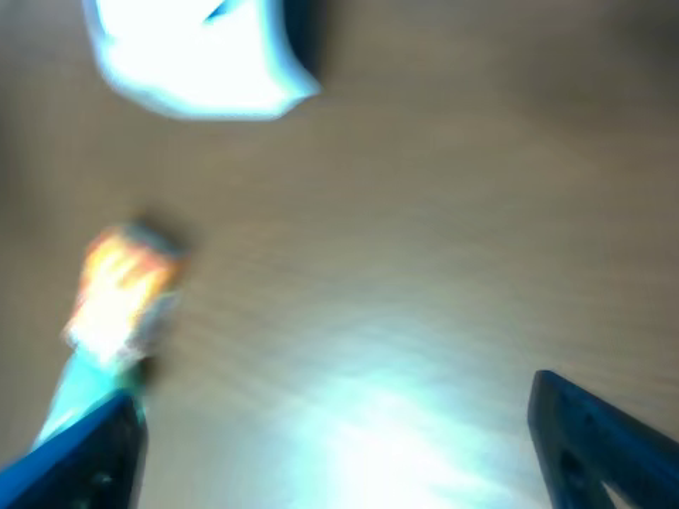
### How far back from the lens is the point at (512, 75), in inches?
8.2

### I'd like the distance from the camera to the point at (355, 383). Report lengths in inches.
9.9

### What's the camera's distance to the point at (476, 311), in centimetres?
22.4

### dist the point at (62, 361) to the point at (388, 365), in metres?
0.265

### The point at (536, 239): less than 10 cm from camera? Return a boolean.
False

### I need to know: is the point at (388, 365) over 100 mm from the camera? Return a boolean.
True

